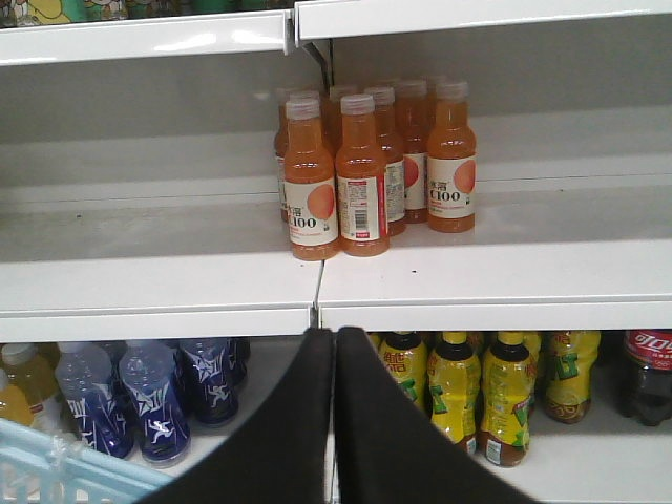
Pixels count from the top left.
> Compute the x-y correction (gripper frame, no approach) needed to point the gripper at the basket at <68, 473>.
You'd move 155 mm to the left and 171 mm down.
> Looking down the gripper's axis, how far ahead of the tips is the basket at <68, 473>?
Still 138 mm.
